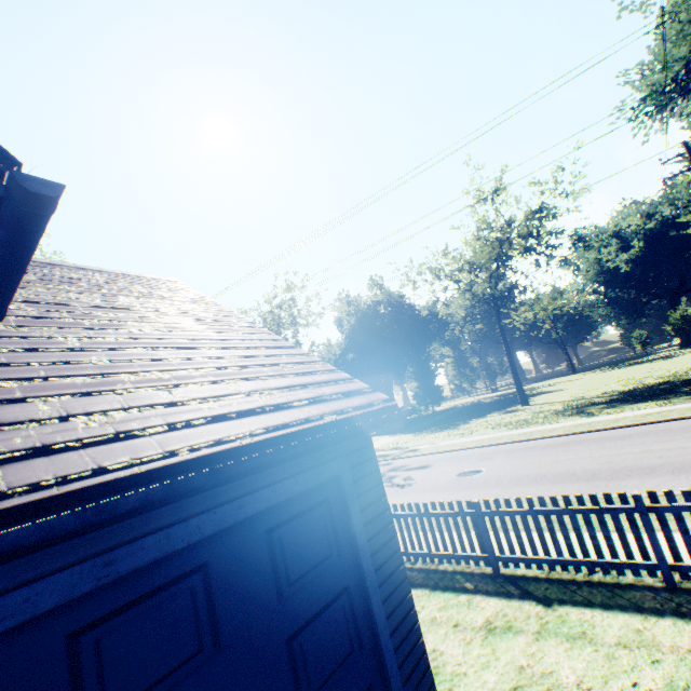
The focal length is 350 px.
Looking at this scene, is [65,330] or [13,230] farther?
[65,330]

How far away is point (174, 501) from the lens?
2645 millimetres

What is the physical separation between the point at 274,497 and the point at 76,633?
1.58 metres

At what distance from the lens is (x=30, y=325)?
155 inches

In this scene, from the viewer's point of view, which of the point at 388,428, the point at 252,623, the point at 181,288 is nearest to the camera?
the point at 252,623

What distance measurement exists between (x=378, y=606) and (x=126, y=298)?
6060 millimetres

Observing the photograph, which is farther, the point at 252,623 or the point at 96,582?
the point at 252,623

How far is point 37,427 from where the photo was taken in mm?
2424

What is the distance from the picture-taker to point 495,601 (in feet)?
18.4

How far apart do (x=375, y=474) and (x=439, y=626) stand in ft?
9.83

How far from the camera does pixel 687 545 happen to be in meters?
4.91

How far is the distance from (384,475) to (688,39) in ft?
131

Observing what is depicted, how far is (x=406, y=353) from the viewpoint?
62.3 m

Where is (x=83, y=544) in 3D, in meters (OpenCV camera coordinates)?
(-1.65, 1.26, 2.18)

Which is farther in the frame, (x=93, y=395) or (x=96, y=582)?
(x=93, y=395)

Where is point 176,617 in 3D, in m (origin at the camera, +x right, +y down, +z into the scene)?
(-1.21, 1.94, 2.47)

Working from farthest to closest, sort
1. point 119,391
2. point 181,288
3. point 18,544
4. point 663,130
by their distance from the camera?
1. point 663,130
2. point 181,288
3. point 119,391
4. point 18,544

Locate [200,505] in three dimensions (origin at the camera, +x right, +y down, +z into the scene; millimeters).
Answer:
(-1167, 1289, 2777)

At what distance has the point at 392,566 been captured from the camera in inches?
167

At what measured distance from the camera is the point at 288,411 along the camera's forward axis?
3.75 metres

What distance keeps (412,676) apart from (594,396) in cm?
3001

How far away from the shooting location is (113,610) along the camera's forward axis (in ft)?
7.30

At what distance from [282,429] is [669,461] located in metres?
11.9
